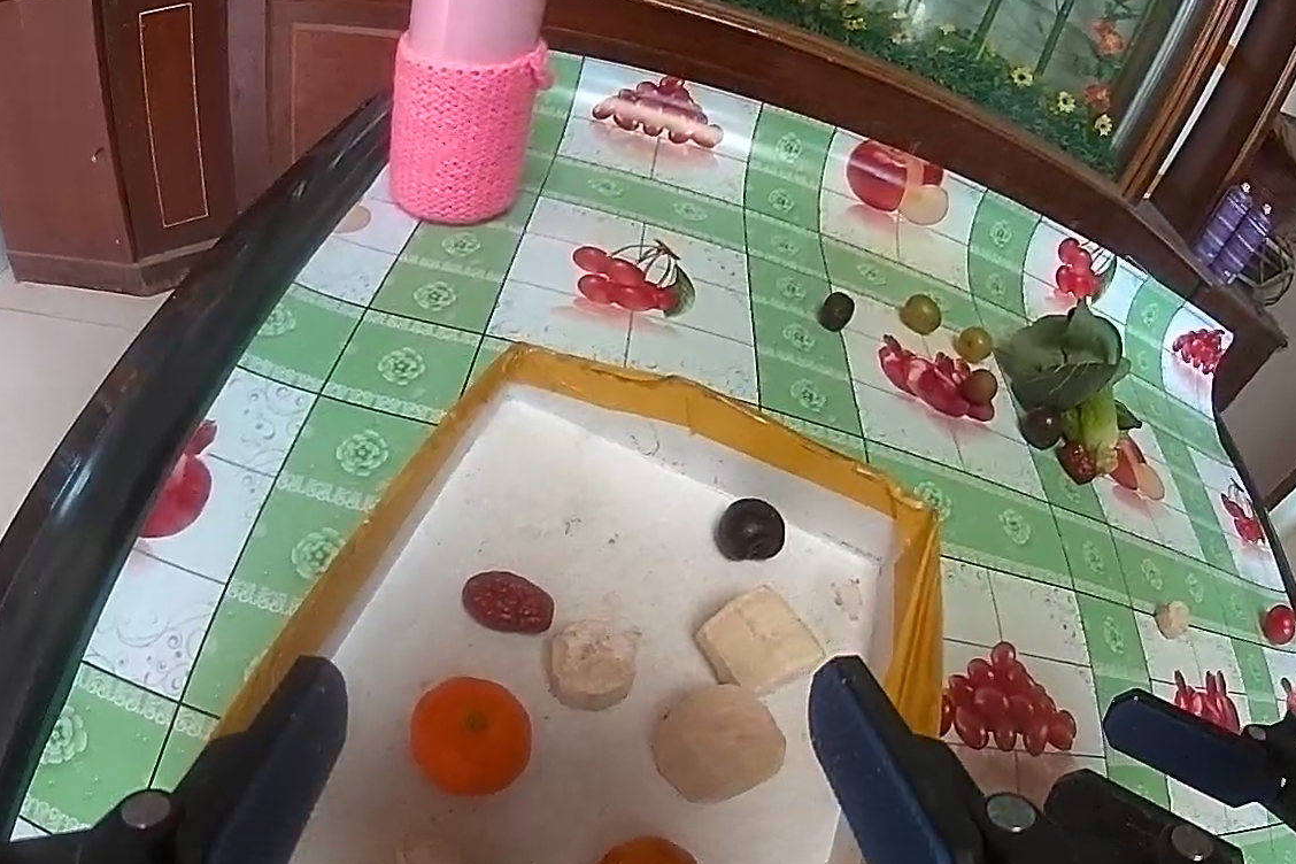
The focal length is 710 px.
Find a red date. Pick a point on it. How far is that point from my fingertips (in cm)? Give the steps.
Where the fingertips would meet: pixel (573, 659), depth ≈ 13.1 cm
Red date: pixel (506, 603), depth ≈ 22.8 cm
Ahead = object depth − fingertip depth = 22.8 − 13.1 = 9.7 cm
Right of the fingertips ≈ -2.2 cm
Down from the fingertips ≈ 0.7 cm
Total distance = √(ahead² + right² + down²) = √(9.7² + (-2.2)² + 0.7²) = 10.0 cm
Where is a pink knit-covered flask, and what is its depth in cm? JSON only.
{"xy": [468, 59], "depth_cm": 29.6}
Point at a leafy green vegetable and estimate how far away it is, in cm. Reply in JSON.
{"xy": [1061, 360], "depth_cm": 37.8}
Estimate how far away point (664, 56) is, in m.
1.005
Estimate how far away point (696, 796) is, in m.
0.204
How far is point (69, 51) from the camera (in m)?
0.837
